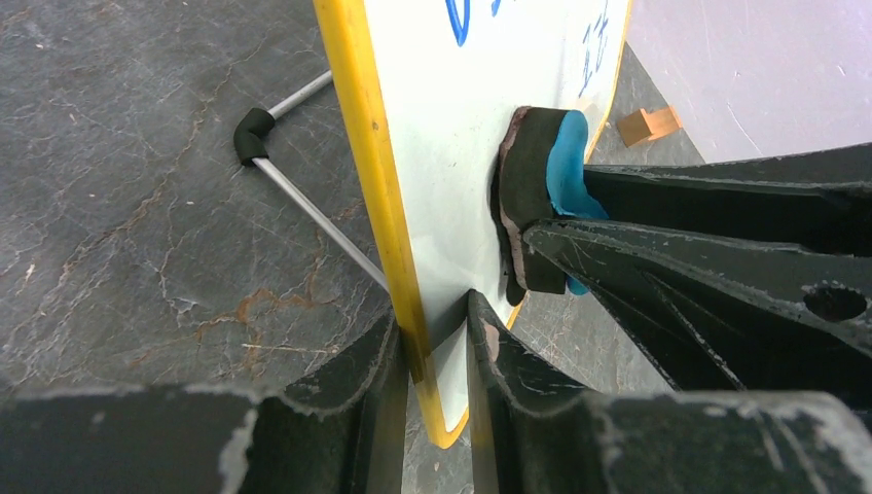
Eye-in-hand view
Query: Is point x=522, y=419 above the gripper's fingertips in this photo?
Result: no
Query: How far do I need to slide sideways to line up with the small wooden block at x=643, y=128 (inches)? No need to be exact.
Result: right: 7
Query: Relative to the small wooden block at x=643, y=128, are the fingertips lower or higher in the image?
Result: lower
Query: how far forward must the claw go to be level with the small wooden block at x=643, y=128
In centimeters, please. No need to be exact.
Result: 25
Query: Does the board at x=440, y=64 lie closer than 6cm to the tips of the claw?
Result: no
